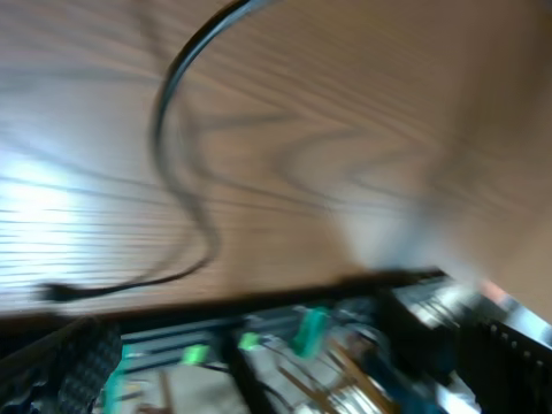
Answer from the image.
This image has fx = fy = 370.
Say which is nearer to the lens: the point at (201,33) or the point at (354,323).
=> the point at (201,33)
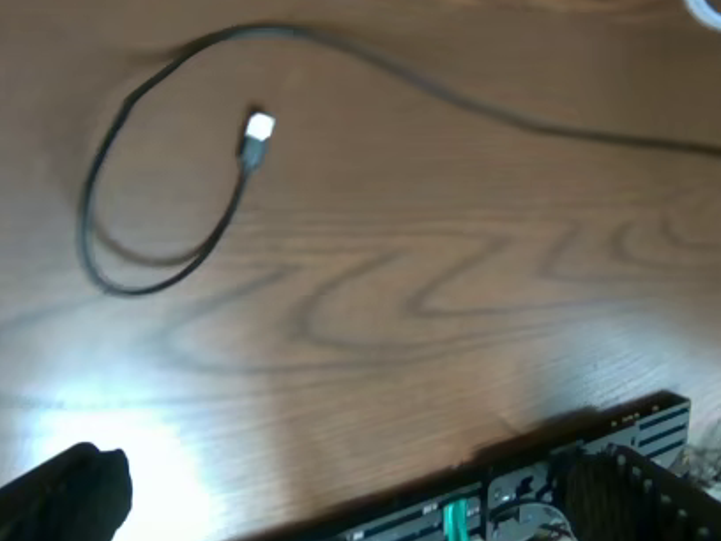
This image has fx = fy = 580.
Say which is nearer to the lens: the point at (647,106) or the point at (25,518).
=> the point at (25,518)
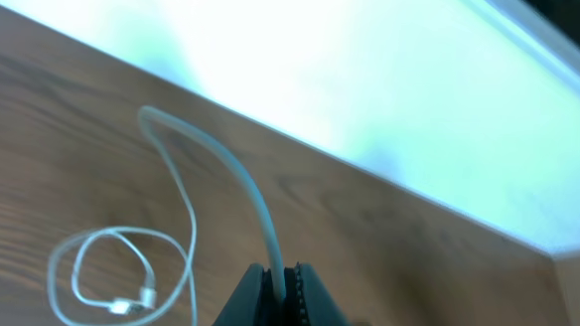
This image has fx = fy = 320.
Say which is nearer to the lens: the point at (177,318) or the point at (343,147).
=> the point at (177,318)
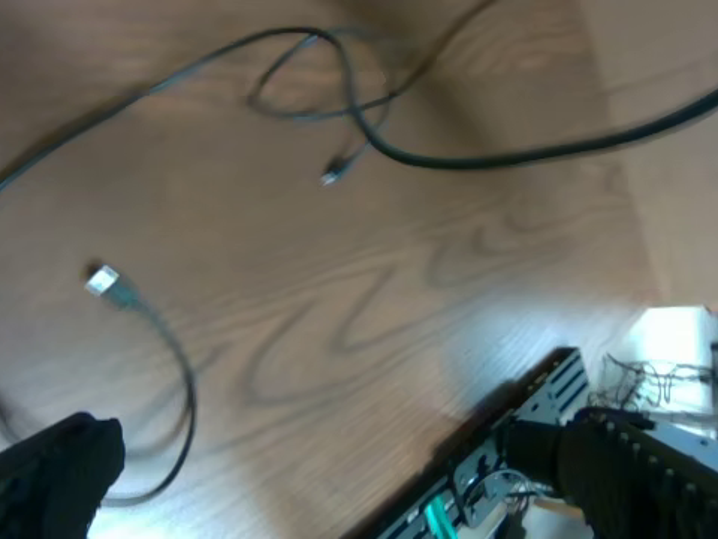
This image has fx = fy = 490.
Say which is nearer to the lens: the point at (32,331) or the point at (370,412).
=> the point at (32,331)
